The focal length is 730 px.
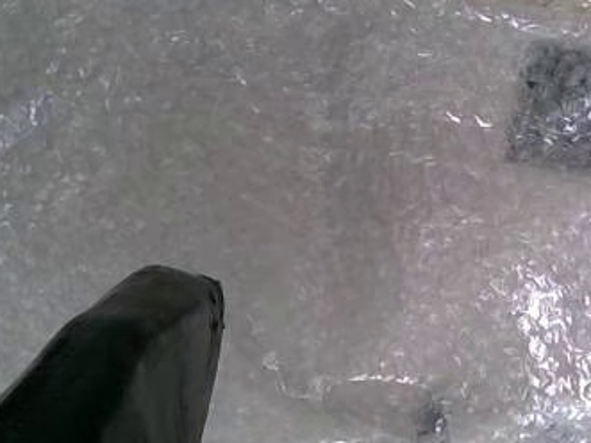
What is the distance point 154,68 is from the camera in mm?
260

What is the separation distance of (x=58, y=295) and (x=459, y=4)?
7.83 inches

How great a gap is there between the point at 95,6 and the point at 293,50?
0.07 meters

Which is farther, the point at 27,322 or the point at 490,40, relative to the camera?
the point at 27,322

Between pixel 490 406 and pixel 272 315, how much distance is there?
10.4 cm

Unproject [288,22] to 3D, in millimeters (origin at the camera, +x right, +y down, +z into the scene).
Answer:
(-2, -65, 242)

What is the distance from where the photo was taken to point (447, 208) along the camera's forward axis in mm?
267

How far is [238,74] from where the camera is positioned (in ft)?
0.83

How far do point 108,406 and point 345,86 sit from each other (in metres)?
0.20

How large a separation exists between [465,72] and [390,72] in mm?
25

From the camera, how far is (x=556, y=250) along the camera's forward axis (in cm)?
26.7

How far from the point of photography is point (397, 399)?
0.31 meters

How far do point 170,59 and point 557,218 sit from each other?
0.15 m

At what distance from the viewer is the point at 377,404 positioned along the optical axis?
1.030 feet

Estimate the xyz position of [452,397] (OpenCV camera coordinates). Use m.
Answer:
(0.069, 0.078, 0.311)

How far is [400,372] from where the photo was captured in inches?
12.08

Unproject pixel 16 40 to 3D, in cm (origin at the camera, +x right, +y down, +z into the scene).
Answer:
(-9.4, -6.2, 26.9)

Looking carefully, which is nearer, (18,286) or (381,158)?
(381,158)

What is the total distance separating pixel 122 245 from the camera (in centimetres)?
29.6

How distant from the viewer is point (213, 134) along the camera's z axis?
0.876ft
